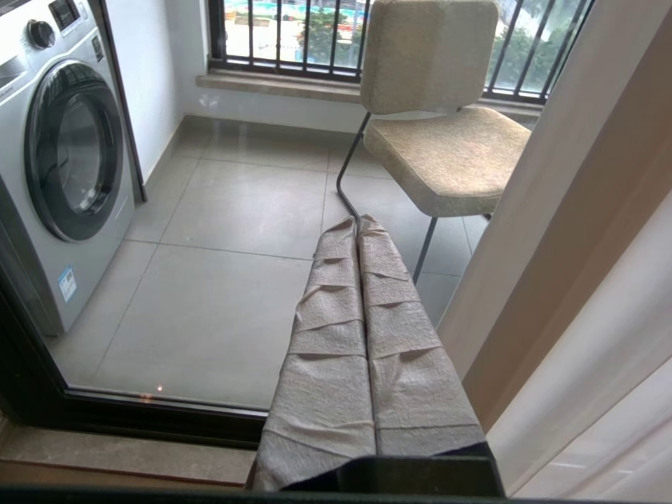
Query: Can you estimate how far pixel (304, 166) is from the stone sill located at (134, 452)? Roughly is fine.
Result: ~1193 millimeters
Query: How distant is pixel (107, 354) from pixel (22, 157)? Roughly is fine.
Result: ~558 millimeters
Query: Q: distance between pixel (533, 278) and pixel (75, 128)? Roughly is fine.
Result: ~1113 millimeters
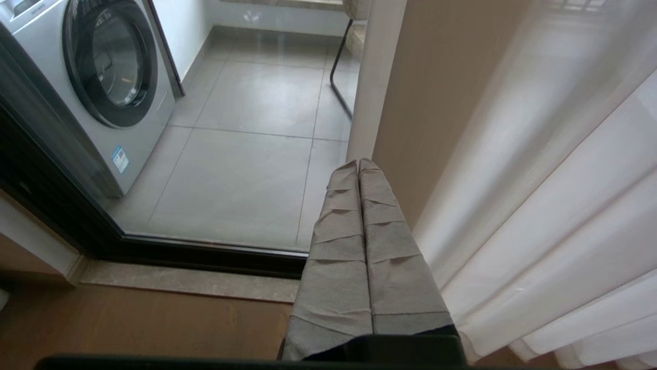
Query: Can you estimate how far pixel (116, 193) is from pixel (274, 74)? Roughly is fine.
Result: ~907 millimeters
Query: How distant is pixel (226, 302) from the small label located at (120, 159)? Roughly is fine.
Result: ~632 millimeters
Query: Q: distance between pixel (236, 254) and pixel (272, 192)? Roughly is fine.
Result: ~313 millimeters
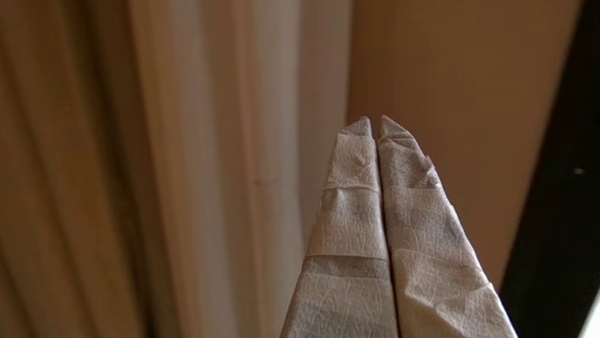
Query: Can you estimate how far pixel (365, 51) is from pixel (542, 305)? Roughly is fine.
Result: ~434 millimeters
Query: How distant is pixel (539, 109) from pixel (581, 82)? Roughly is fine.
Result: ~121 millimeters
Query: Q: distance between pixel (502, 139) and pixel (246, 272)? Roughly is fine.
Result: ~274 millimeters
